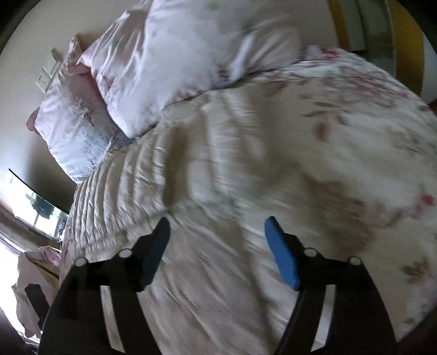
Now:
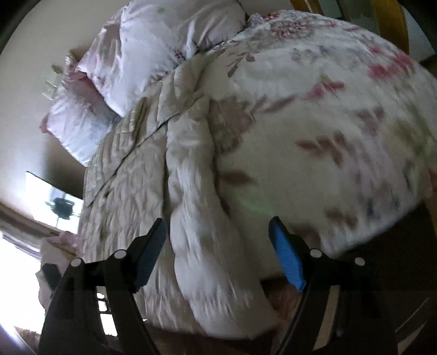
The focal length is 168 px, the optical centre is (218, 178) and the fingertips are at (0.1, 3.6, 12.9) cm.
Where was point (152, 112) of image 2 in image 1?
[199, 165]
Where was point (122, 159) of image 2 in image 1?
[140, 221]
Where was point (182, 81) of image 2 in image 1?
[263, 131]
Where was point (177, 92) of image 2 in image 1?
[256, 148]
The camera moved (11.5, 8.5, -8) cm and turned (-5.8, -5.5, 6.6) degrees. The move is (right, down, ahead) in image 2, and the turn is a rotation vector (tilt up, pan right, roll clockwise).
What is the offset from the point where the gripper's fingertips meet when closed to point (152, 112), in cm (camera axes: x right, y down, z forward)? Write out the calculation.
Same point in image 1: (199, 165)
Lens distortion: too large to triangulate
Depth by eye ≈ 27.3 cm
Right of the camera ≈ -11.9 cm
Down from the camera ≈ -12.0 cm
From the fingertips = (right, down, depth) - fingertips = (-11.9, -12.0, 27.3) - (0.1, 3.6, 12.9) = (-12.0, -15.6, 14.4) cm
Between the fingers? no
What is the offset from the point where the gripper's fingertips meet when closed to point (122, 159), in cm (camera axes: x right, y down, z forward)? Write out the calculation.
Same point in image 1: (140, 221)
Lens distortion: too large to triangulate
Depth by eye ≈ 30.0 cm
Right of the camera ≈ -19.4 cm
Down from the camera ≈ -3.9 cm
From the fingertips = (right, down, depth) - fingertips = (-19.4, -3.9, 30.0) - (0.1, 3.6, 12.9) = (-19.5, -7.5, 17.1) cm
Between the fingers? no
